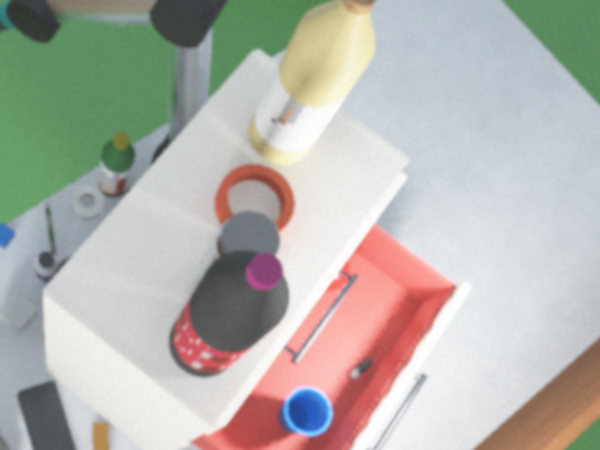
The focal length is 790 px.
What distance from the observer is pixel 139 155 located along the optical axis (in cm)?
163.9

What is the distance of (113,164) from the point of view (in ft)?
4.78

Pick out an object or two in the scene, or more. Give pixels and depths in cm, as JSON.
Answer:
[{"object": "bottle", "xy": [314, 75], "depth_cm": 90.3}, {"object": "phone", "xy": [48, 427], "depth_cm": 138.8}]

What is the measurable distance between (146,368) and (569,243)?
1.19 metres

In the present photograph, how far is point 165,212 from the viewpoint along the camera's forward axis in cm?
102.6

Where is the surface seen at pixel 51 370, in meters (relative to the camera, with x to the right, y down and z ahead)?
(-0.448, 0.266, 1.388)

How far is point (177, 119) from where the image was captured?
55.62 inches

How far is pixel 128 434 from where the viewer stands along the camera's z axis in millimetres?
1409

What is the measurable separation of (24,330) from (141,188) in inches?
22.63

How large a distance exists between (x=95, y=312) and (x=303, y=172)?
34.6 cm

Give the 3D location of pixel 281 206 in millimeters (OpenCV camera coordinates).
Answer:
(-25, -24, 1069)

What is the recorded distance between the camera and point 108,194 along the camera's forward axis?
1.57 m

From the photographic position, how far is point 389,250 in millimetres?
1321

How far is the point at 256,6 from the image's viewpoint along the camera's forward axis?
2.87 meters
